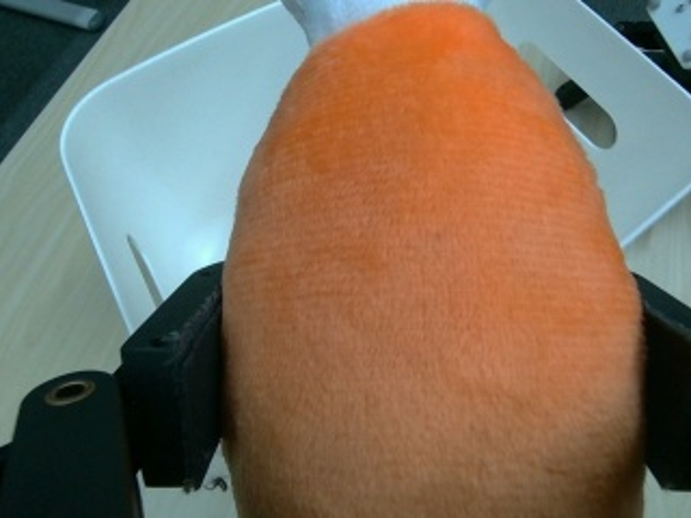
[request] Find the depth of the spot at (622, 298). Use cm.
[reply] Around 7.0 cm.
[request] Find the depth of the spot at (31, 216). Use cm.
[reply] Around 36.9 cm.
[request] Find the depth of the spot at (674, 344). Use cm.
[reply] Around 6.7 cm.
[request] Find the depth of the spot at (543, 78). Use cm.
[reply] Around 38.8 cm.
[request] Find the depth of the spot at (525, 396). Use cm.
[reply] Around 6.1 cm.
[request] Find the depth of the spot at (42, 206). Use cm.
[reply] Around 37.2 cm.
